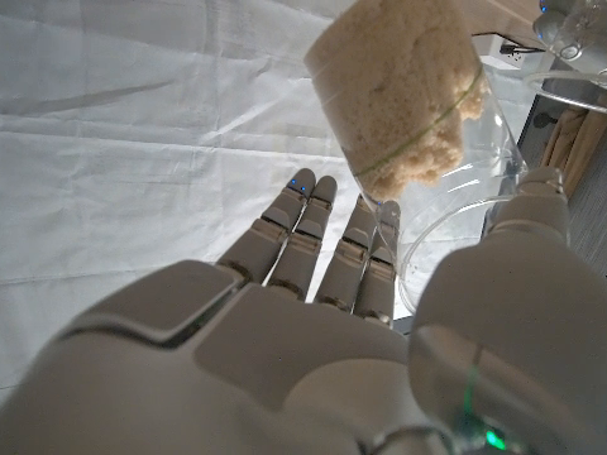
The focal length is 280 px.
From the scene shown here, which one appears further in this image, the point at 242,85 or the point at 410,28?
the point at 242,85

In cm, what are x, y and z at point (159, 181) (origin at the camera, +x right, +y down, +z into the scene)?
(-26.6, -8.0, 59.0)

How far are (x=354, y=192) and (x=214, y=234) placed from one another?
0.350m

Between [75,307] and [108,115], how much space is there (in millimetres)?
361

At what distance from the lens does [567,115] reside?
1335mm

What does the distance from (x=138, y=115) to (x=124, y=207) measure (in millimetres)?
161

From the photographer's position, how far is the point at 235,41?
1.769ft

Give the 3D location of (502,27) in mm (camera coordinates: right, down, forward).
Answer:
(444, -413, 577)

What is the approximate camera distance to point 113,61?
1.662 feet

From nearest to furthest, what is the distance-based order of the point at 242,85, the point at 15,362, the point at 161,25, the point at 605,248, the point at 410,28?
the point at 410,28, the point at 161,25, the point at 242,85, the point at 15,362, the point at 605,248

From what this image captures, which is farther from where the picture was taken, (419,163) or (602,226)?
(602,226)

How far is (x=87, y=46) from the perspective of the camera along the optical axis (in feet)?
1.617

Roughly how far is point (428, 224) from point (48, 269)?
709 mm

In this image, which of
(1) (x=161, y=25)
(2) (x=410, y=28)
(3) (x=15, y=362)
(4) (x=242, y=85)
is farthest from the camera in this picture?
(3) (x=15, y=362)

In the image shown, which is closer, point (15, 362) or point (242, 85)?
point (242, 85)

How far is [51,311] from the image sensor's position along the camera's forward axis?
2.052 feet

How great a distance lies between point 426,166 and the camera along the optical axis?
9.4cm

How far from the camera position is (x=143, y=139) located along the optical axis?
1.829ft

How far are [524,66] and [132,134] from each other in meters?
0.957

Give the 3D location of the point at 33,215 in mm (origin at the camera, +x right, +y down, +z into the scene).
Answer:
(-448, -17, 557)

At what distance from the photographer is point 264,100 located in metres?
0.589

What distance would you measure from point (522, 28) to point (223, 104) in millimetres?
647

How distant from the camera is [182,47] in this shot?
0.523 m
